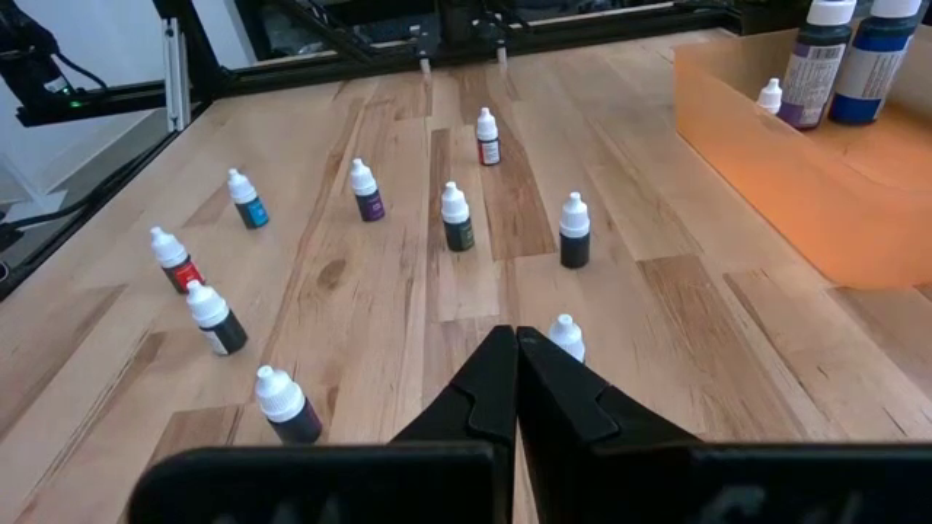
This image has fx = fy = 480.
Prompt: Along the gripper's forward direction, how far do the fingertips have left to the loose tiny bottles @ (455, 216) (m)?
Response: about 0.205 m

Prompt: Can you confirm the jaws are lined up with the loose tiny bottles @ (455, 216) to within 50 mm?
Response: yes

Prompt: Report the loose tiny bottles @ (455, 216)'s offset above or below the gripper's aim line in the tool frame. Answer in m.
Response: 0.024 m down

